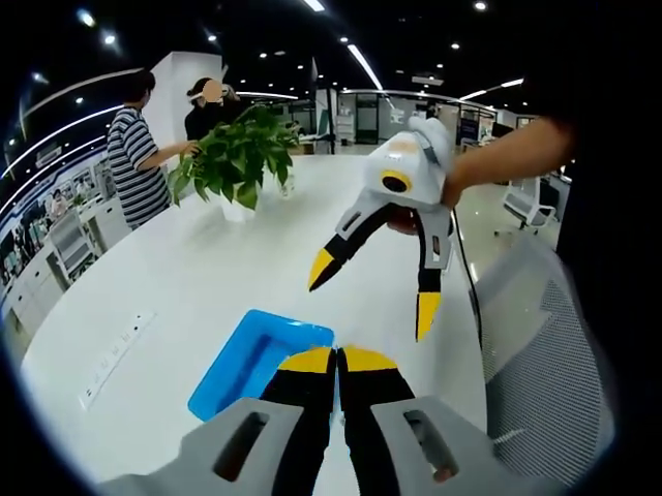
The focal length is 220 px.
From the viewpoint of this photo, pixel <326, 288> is 39 cm away.
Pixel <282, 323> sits 27 cm from the camera.
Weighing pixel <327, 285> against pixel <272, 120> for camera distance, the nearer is pixel <327, 285>.
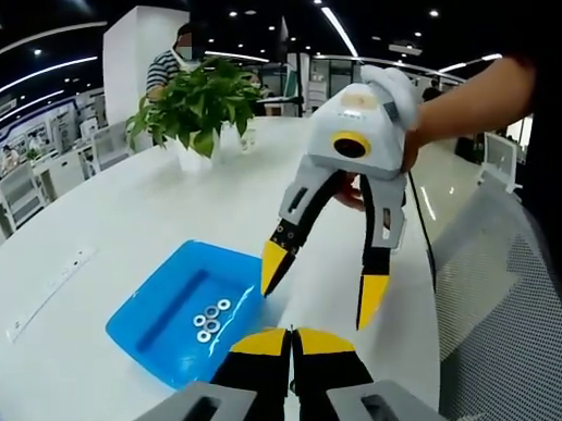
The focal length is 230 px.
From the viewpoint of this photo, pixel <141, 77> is 234 cm away.
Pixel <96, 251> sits 34 cm from the camera.
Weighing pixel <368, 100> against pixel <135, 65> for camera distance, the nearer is pixel <368, 100>.
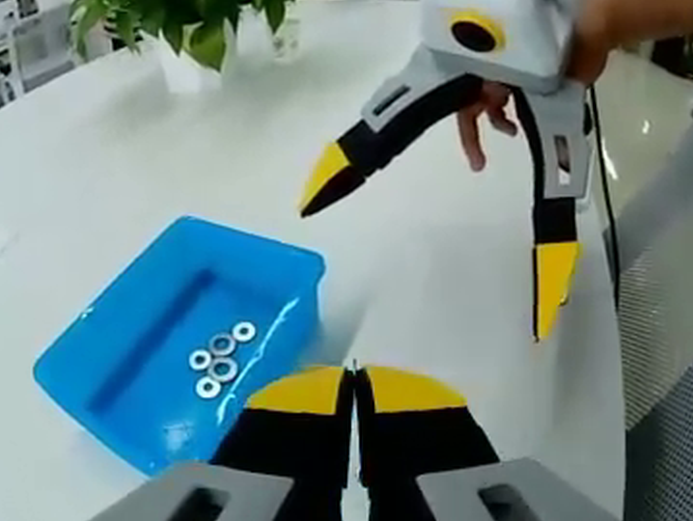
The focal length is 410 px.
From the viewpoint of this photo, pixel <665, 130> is 226 cm away.
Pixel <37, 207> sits 39 cm from the camera.
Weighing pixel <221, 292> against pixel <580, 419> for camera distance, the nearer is pixel <580, 419>.
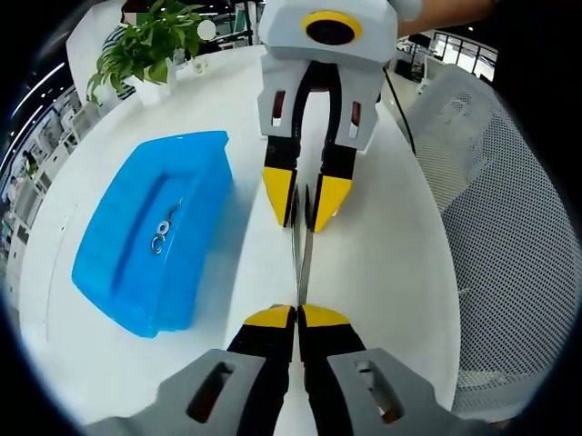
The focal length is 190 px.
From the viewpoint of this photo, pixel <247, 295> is 13 cm away.
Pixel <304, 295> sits 13 cm from the camera.
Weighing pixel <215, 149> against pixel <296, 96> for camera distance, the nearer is pixel <296, 96>.
